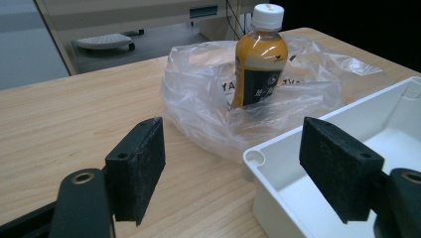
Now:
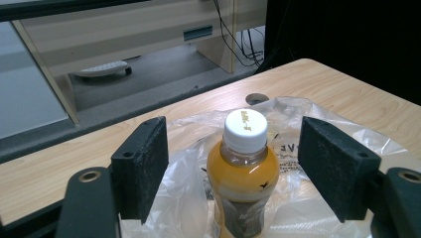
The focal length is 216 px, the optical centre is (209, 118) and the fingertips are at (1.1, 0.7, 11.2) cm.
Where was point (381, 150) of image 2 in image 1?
[363, 72]
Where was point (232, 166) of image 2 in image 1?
[257, 41]
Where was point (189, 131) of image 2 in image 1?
[211, 54]
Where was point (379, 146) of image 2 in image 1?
[362, 68]
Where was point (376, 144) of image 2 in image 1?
[360, 68]
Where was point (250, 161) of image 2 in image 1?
[269, 38]
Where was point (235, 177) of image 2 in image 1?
[258, 48]
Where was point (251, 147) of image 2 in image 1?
[273, 23]
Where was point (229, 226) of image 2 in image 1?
[247, 100]
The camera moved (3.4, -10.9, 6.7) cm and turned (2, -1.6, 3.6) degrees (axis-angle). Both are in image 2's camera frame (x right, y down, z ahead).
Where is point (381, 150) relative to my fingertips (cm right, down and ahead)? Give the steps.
In image 1: (363, 72)
Lens distortion: small
Corrected for the turn = (363, 72) rotated by (-2, 1.6, -3.6) degrees = (368, 69)
Disparity in y = 69 - 150 = -81 px
Pixels from centre = 69 - 118 = -49 px
Depth = (focal length * move down - pixels from centre * move ahead) / disparity = (216 * (-10.9) - (-49) * 6.7) / (-81) = (-2354.4 - (-328.3)) / (-81) = -2026.1 / (-81) = 25.0 cm
Right of the camera ~ 20.2 cm
Down from the camera ~ 3.7 cm
From the fingertips = (right, down, depth) - fingertips = (20.2, 3.7, 25.0) - (1.1, 0.7, 11.2) = (19.1, 3.0, 13.8) cm
Between the fingers? no
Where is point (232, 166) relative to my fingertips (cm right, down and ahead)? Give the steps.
In image 1: (257, 41)
Lens distortion: small
Corrected for the turn = (257, 41) rotated by (-2, 1.6, -3.6) degrees = (258, 46)
Disparity in y = 46 - 166 = -120 px
Pixels from centre = 46 - 118 = -72 px
Depth = (focal length * move down - pixels from centre * move ahead) / disparity = (216 * (-10.9) - (-72) * 6.7) / (-120) = (-2354.4 - (-482.4)) / (-120) = -1872 / (-120) = 15.6 cm
Right of the camera = (x - centre x) * depth / focal length = (232 - 209) * 15.6 / 216 = 1.7 cm
Down from the camera = (y - centre y) * depth / focal length = (166 - 118) * 15.6 / 216 = 3.5 cm
From the fingertips = (right, down, depth) - fingertips = (1.7, 3.5, 15.6) - (1.1, 0.7, 11.2) = (0.6, 2.8, 4.4) cm
Between the fingers? no
